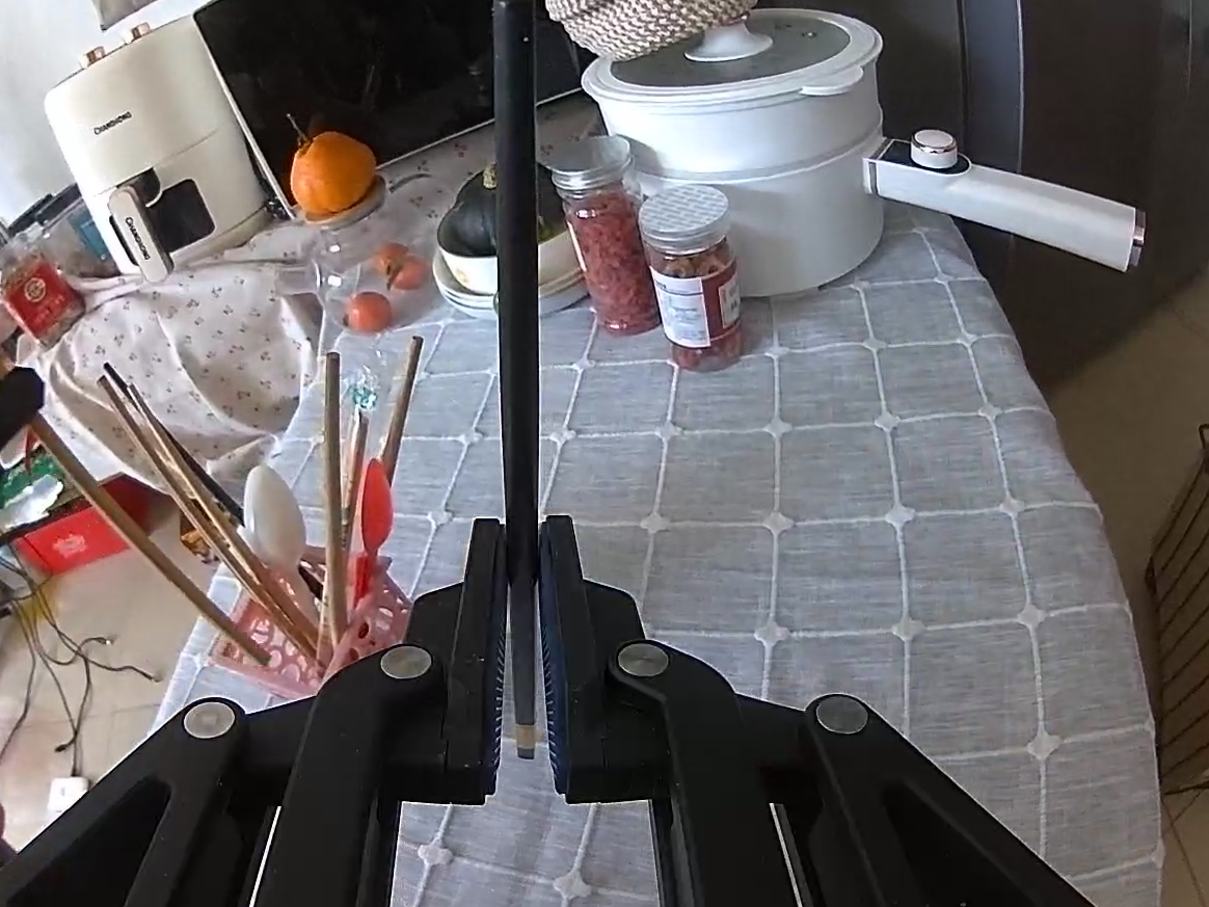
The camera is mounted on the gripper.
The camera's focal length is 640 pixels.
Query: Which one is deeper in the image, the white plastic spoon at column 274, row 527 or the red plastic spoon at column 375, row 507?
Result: the white plastic spoon
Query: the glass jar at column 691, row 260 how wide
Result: 5.5 cm
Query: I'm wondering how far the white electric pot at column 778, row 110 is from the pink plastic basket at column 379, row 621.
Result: 36.8 cm
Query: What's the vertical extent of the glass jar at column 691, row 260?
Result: 11.6 cm
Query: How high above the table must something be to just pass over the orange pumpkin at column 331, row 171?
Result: 19.4 cm
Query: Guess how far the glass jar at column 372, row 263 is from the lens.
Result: 61.5 cm
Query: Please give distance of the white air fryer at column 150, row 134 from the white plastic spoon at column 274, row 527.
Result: 55.1 cm
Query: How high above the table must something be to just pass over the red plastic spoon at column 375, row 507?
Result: 15.6 cm
